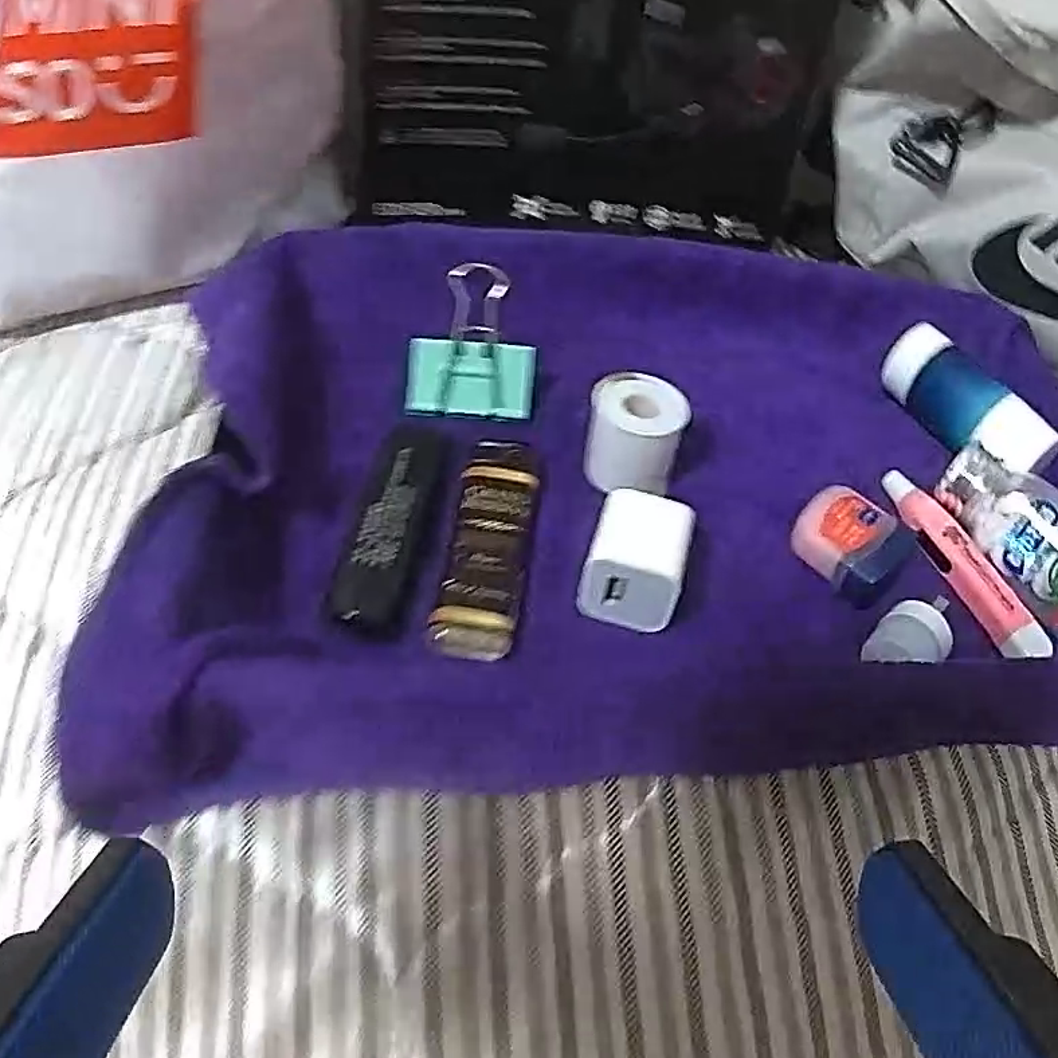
Which of these two is further from the camera: the white roll near [637, 414], the purple towel? Reply in plain English.
The more distant is the white roll.

What size is the white charger cube along its longest edge? A rough figure will do. Reply in plain English.
It's 0.04m long.

Would the white charger cube go between two walls 0.04m apart?
Yep.

Tell me how far into the scene the white Miniso bag near [93, 93] sits, measured from the camera. A rough figure will do. Reply in plain English.
Estimated at 0.22m.

